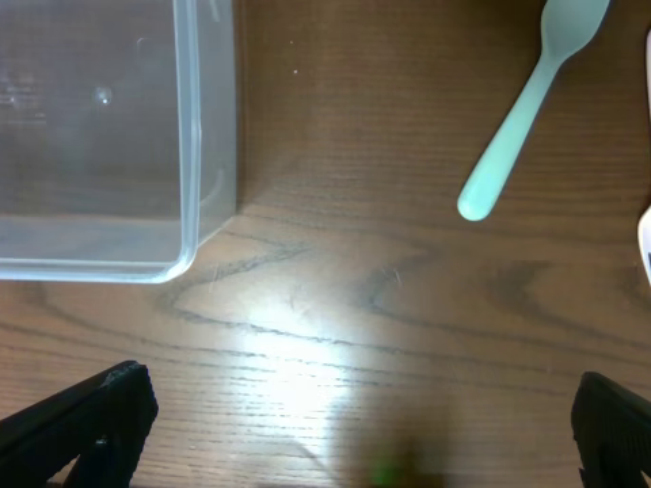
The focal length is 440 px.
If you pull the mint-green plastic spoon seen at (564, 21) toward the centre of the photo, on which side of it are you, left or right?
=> left
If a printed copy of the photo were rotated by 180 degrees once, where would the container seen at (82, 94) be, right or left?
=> right
